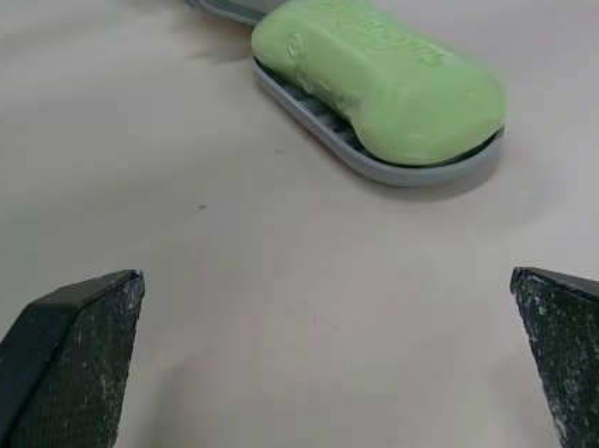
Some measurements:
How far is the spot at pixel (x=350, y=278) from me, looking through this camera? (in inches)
The estimated depth of the spot at pixel (x=350, y=278) from the camera is 5.3 in.
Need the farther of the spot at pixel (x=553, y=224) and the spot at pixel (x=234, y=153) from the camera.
Seen from the camera, of the spot at pixel (x=553, y=224) and the spot at pixel (x=234, y=153) the further one is the spot at pixel (x=234, y=153).
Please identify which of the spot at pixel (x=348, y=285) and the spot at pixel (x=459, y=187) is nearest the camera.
Of the spot at pixel (x=348, y=285) and the spot at pixel (x=459, y=187), the camera is closer to the spot at pixel (x=348, y=285).
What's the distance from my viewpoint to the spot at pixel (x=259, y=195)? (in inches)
The camera is separated from the spot at pixel (x=259, y=195) by 6.2 in.
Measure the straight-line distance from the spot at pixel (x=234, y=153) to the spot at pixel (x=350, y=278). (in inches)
The estimated distance from the spot at pixel (x=350, y=278) to the spot at pixel (x=234, y=153) is 2.3 in.
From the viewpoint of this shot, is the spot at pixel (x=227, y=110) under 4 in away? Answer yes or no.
No
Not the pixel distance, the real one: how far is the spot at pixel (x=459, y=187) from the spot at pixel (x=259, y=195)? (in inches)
The vector from the spot at pixel (x=459, y=187) to the spot at pixel (x=259, y=195) has a length of 2.3 in.
